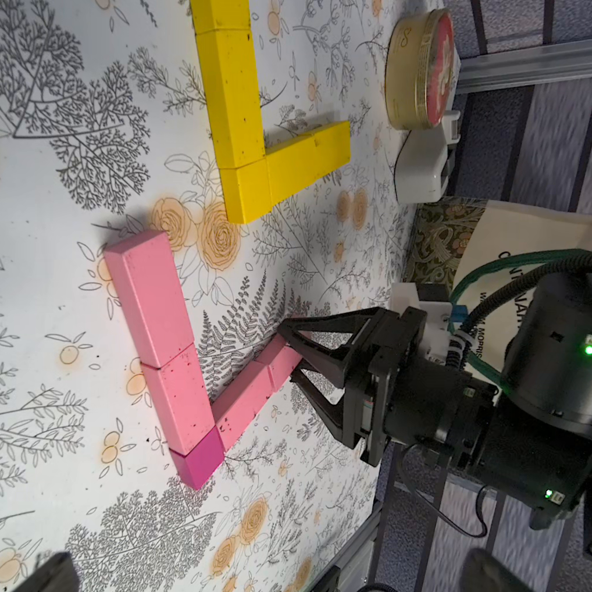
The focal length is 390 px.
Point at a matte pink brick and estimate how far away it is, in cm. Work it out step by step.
Position in the image: (198, 465)
Opposite edges: (178, 473), (224, 448)
Apparent size = √((224 - 178)² + (473 - 448)²) = 52 px
Physical size ≈ 3.3 cm
Distance = focal length × physical size / apparent size = 390 × 3.3 / 52 = 24.8 cm
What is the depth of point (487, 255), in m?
0.484
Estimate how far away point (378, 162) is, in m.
0.418
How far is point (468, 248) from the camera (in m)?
0.504
